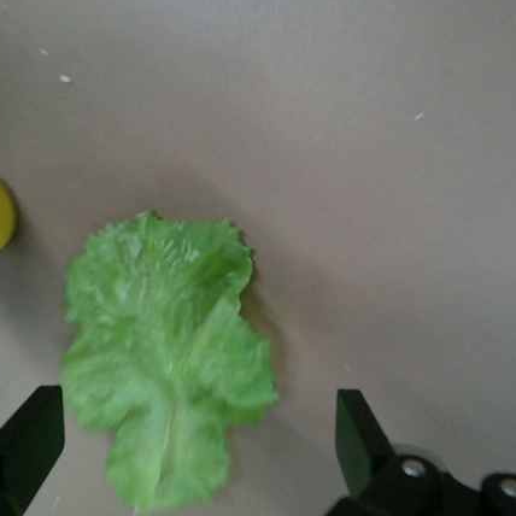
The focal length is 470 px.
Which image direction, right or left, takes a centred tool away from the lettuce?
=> right
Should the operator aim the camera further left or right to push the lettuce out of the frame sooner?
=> right
